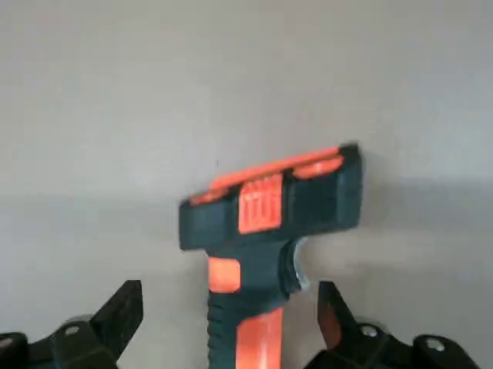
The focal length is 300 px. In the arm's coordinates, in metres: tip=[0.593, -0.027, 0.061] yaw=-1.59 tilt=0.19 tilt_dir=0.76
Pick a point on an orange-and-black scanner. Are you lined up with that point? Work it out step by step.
Orange-and-black scanner: at (252, 219)
Where the gripper would land: (238, 276)
Error right in the picture ~ 0.009 m
Error up in the picture ~ 0.034 m
Picture right, in the arm's axes = (cos(yaw), sin(yaw)) = (cos(-1.59), sin(-1.59)) = (-0.019, -1.000)
Picture up, in the arm's axes = (-sin(yaw), cos(yaw)) = (1.000, -0.019)
Move = error right * picture right + error up * picture up = 0.009 * (-0.019, -1.000) + 0.034 * (1.000, -0.019) = (0.034, -0.010) m
Target = tip + move = (0.593, -0.027) + (0.034, -0.010) = (0.627, -0.037) m
Length of the move = sqrt(0.034**2 + (-0.010)**2) = 0.035 m
Lined up (within 0.02 m)? 0.035 >= 0.02, so no
